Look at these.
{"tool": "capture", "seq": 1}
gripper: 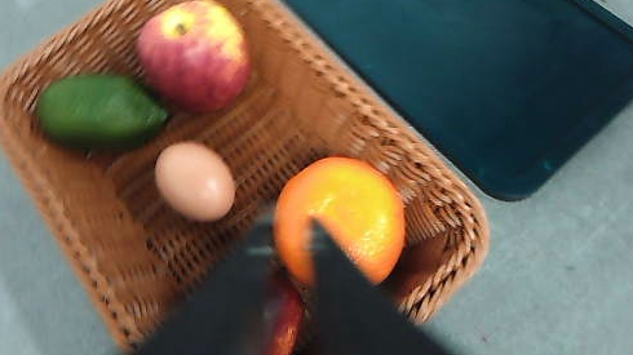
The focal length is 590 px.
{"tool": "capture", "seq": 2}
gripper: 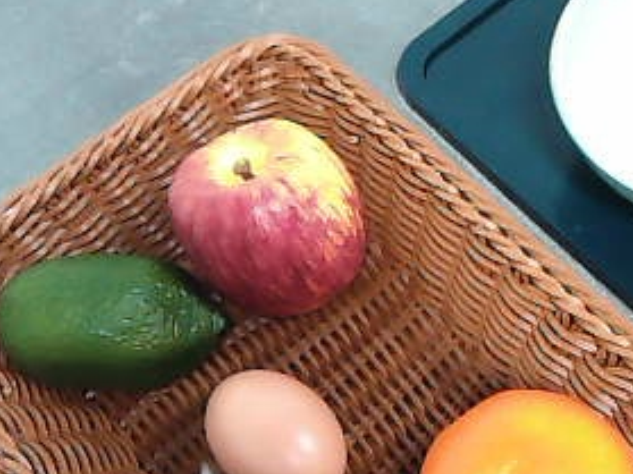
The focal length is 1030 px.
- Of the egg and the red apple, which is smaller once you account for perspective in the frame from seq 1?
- The egg
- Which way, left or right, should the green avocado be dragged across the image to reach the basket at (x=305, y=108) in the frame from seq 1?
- Right
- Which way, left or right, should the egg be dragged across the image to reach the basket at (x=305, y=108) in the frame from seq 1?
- Right
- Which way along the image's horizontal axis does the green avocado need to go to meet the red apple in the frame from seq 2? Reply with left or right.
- Right
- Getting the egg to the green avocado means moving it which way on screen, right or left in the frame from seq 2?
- Left
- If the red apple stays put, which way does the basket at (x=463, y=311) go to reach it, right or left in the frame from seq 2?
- Left
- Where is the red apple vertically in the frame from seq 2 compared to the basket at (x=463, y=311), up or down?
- Up
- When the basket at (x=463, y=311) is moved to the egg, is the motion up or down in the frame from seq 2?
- Down
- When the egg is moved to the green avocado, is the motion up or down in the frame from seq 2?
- Up
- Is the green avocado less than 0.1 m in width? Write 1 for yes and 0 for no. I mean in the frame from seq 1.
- 1
